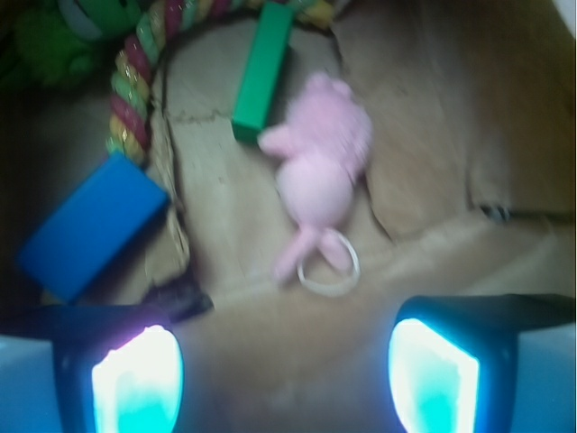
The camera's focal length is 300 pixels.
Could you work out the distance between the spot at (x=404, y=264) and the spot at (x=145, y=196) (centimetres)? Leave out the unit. 13.0
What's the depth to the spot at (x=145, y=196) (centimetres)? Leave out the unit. 13.0
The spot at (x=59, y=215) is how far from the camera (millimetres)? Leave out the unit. 121
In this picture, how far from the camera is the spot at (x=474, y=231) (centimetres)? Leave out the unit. 14.7
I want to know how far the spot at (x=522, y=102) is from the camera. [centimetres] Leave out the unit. 13.0
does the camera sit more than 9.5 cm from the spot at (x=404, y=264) Yes
